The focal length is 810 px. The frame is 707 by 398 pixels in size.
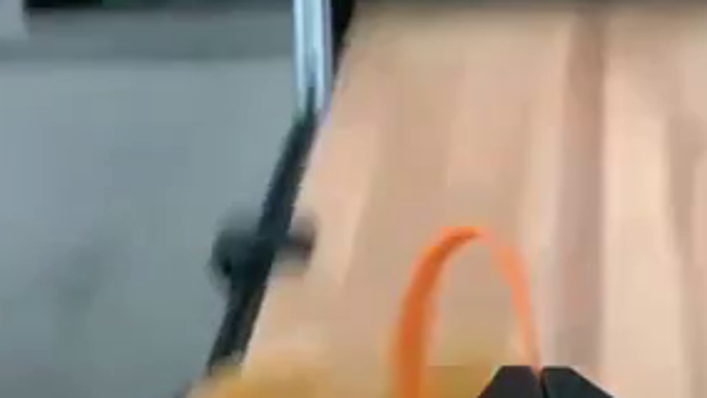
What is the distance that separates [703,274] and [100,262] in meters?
1.41

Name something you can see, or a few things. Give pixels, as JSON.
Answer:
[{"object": "orange band", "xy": [449, 317]}]

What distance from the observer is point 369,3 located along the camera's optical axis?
60.9 cm

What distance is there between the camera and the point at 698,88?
1.569 feet

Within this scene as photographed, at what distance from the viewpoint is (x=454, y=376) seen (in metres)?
0.31

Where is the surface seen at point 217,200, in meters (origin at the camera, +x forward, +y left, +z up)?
(1.674, 0.266, -0.006)

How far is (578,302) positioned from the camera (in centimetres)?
39.6

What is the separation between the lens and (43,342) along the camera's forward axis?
1520mm

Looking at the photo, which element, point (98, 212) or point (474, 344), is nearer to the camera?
point (474, 344)

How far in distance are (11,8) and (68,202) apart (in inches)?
34.30

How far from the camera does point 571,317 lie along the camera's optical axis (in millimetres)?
391

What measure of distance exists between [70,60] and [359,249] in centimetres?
186.1

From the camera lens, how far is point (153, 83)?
1998 millimetres

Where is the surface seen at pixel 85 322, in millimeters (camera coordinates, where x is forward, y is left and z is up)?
(1530, 484, -229)

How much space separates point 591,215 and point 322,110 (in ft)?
0.65

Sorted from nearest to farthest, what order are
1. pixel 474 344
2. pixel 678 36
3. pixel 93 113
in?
pixel 474 344, pixel 678 36, pixel 93 113

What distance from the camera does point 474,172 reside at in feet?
1.55
